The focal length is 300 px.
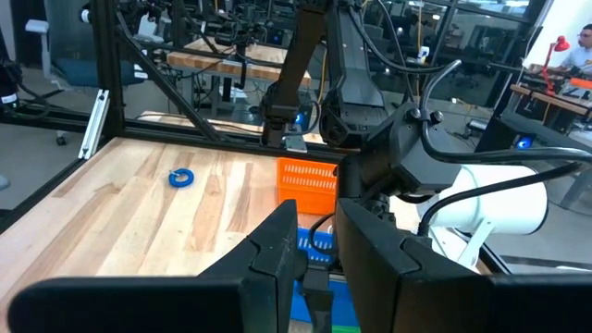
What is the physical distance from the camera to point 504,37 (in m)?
3.710

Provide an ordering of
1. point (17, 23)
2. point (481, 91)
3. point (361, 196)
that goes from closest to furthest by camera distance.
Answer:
1. point (361, 196)
2. point (17, 23)
3. point (481, 91)

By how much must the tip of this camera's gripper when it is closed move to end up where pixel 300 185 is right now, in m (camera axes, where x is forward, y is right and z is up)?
(0.512, 0.001, -0.021)

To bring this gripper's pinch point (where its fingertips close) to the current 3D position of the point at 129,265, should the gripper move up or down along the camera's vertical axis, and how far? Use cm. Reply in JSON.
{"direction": "down", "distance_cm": 11.0}

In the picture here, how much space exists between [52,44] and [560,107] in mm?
4341

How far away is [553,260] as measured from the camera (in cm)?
205.1

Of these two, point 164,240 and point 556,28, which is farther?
point 556,28

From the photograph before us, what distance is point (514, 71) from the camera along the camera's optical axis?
3.472 metres

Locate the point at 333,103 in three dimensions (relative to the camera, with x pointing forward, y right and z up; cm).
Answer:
(33.6, 4.3, 7.0)

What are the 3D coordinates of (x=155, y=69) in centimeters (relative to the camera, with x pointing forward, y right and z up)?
(63.3, -29.2, 20.3)

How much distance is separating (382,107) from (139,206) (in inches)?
15.87

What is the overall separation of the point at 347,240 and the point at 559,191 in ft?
12.893

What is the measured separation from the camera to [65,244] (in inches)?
15.59

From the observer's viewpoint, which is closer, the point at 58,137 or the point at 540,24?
the point at 58,137

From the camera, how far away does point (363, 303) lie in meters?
0.080

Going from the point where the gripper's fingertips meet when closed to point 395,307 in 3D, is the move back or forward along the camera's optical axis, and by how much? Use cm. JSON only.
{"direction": "back", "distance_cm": 4.8}

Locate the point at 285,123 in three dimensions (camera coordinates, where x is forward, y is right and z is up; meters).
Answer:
(0.701, -0.021, 0.098)

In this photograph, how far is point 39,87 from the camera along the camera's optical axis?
255.8cm

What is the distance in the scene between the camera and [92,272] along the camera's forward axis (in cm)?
36.7

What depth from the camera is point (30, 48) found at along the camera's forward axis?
9.047 ft

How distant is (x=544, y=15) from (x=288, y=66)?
14.162ft

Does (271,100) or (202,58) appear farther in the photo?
(202,58)

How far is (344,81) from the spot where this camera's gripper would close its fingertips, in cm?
26.1

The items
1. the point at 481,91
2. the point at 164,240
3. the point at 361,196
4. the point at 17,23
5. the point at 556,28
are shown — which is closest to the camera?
the point at 361,196

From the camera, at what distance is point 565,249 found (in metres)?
2.188

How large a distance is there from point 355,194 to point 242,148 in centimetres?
46.2

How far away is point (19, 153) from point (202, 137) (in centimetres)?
197.9
